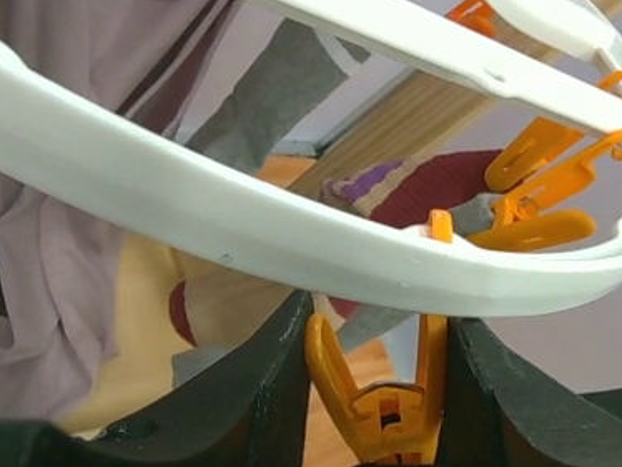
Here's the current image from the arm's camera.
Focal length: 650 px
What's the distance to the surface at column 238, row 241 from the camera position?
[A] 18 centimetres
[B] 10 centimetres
[B] 10 centimetres
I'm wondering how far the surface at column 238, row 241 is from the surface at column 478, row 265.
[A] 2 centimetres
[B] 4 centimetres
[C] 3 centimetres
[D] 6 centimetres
[B] 4 centimetres
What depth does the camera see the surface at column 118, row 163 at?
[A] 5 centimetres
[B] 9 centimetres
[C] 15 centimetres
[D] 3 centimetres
[B] 9 centimetres
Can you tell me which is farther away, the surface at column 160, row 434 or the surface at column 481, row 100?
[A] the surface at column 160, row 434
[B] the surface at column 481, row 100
[B] the surface at column 481, row 100
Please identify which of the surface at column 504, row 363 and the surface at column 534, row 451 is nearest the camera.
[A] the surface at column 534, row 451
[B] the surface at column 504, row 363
[A] the surface at column 534, row 451
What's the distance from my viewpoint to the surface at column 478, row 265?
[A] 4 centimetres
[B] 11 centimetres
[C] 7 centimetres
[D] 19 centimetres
[B] 11 centimetres
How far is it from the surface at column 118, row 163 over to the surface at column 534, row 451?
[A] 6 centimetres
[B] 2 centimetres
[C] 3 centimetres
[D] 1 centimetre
[A] 6 centimetres
